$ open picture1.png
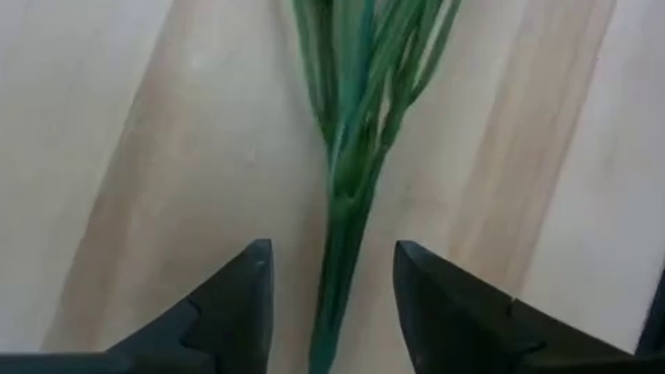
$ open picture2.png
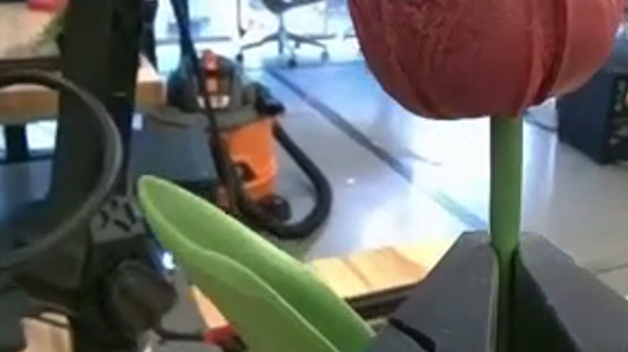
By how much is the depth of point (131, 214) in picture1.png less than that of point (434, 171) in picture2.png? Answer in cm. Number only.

316.8

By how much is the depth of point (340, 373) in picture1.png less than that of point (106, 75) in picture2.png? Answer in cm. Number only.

39.6

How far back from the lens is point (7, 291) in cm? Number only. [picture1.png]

8.6

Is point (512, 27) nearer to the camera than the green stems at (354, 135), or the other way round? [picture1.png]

green stems at (354, 135)

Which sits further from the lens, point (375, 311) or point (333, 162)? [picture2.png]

point (333, 162)

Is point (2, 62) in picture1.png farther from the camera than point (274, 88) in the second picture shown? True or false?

False

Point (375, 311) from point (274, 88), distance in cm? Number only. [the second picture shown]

390.2

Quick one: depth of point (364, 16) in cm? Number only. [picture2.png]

9.7

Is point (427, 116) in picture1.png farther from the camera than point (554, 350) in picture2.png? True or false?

True

